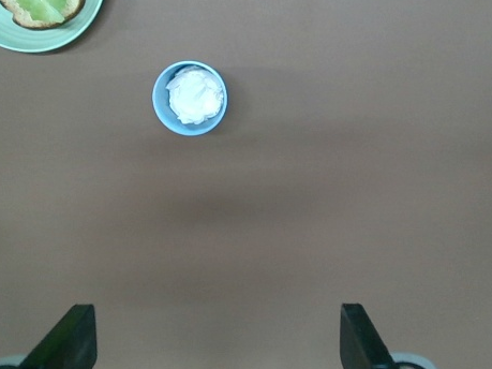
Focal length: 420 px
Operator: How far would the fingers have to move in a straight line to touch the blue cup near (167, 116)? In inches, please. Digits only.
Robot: 13.3
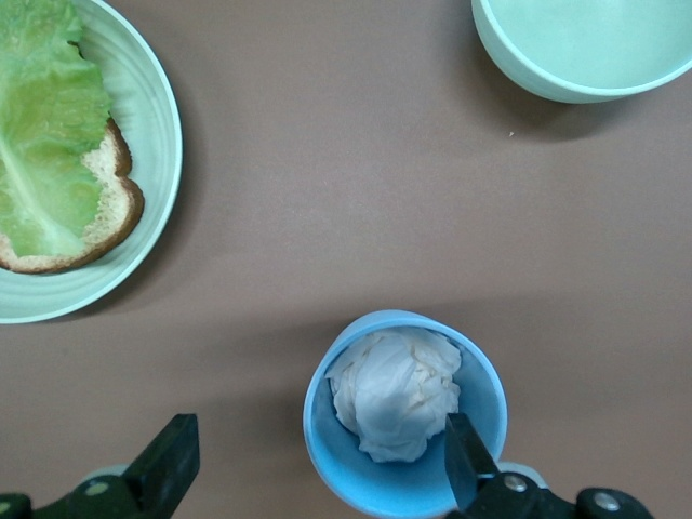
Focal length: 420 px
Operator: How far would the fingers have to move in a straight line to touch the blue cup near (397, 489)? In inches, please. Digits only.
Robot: 2.0
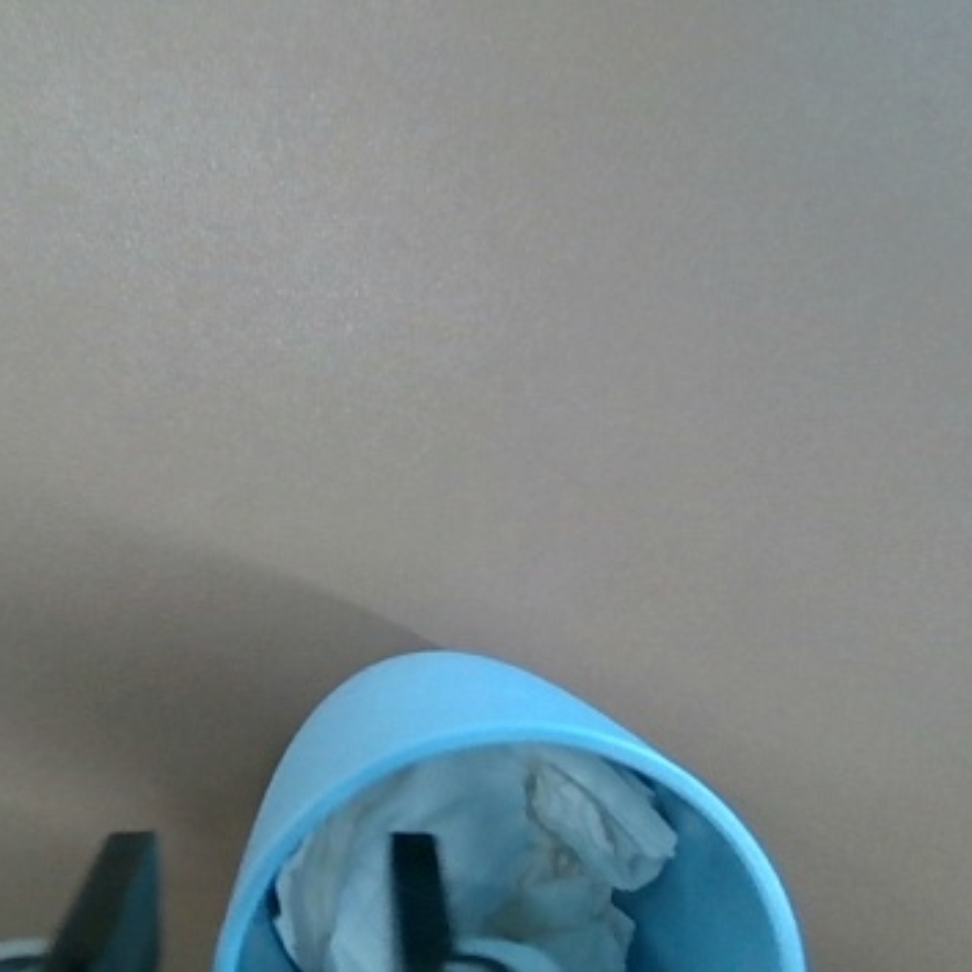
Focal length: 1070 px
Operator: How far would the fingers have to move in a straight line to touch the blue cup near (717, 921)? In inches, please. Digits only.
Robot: 2.8
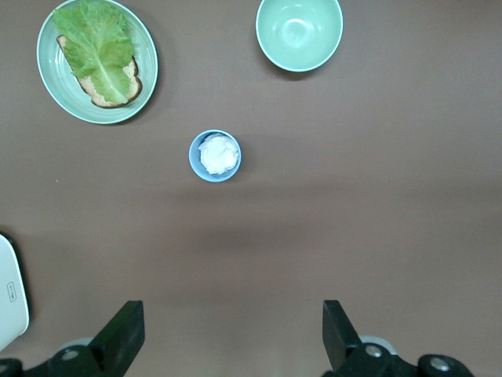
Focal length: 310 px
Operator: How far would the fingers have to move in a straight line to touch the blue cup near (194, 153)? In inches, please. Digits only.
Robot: 13.8
